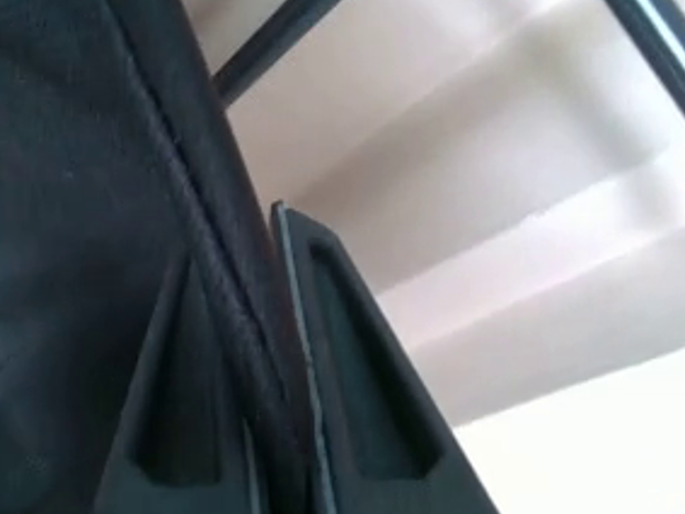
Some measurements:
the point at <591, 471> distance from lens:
80.9 cm
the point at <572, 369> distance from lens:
71.8 cm
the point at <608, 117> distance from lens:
58.2 cm
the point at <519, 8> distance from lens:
58.4 cm
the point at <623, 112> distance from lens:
57.4 cm
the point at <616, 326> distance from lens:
65.8 cm
